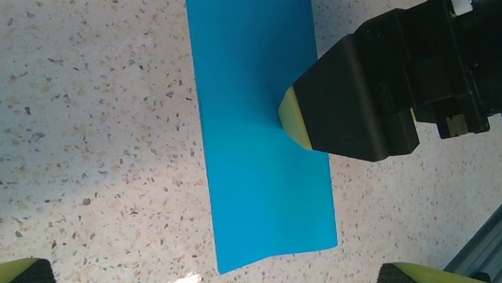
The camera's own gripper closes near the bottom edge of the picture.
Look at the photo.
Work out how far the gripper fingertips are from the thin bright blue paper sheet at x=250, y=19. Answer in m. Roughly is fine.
0.19 m.
